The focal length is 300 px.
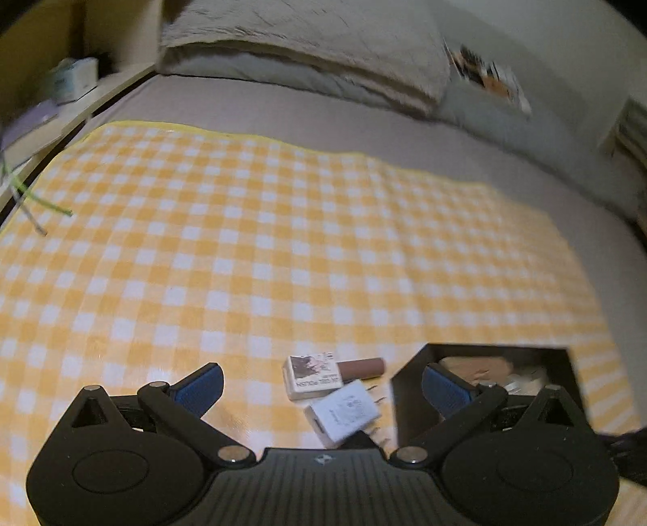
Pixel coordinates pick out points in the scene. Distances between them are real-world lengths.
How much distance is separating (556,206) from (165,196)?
92.6 cm

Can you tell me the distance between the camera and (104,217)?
10.17 inches

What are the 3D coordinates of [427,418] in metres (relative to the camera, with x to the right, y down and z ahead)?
(0.072, 0.085, 0.189)

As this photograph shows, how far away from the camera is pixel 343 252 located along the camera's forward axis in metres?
0.34

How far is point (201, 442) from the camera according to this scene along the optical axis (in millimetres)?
65

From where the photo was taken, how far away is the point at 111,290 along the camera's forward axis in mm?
220

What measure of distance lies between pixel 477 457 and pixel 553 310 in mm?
450

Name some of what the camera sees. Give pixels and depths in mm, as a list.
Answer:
- black box (409,399): 220 mm
- charger (344,411): 210 mm

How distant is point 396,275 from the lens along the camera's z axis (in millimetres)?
333

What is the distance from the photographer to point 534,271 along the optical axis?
0.41m

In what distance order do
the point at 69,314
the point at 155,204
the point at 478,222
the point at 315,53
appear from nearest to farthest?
the point at 69,314, the point at 155,204, the point at 478,222, the point at 315,53

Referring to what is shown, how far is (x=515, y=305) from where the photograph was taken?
1.158 feet

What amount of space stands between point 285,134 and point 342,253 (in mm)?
274

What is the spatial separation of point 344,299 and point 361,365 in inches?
3.06

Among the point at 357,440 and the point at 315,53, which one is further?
the point at 315,53

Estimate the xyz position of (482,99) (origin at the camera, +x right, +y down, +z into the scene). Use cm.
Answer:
(48.0, -59.0, 67.3)

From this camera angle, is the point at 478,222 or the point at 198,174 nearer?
the point at 198,174

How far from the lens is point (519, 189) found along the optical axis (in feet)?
2.01
